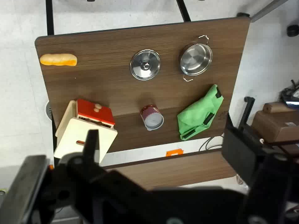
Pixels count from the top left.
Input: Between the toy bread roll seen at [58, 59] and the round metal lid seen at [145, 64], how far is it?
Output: ~26.0 cm
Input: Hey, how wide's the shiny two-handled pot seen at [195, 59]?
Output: ~10.6 cm
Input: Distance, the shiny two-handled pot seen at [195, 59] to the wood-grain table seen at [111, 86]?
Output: ~27.7 cm
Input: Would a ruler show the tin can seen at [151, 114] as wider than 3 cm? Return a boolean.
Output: true
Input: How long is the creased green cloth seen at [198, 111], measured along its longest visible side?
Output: ~20.2 cm
